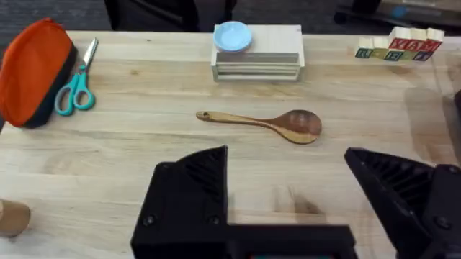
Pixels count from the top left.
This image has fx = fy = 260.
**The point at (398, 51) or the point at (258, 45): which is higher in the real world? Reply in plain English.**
The one that's higher is the point at (258, 45).

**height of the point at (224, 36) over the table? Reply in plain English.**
The point at (224, 36) is 6.3 cm above the table.

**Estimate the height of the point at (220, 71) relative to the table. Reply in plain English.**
Relative to the table, the height of the point at (220, 71) is 1.8 cm.

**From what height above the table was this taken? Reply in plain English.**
The lens's height over the table is 46.3 cm.

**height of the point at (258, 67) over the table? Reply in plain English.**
The point at (258, 67) is 3.2 cm above the table.

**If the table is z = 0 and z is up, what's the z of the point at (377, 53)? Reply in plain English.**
The point at (377, 53) is 1.6 cm above the table.

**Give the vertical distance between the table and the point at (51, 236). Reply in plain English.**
Relative to the table, the height of the point at (51, 236) is 0.0 cm.

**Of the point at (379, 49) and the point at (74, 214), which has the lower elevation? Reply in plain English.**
Of the point at (379, 49) and the point at (74, 214), the point at (74, 214) is lower.

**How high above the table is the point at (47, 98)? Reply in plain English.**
Measured up from the table, the point at (47, 98) is at 2.5 cm.

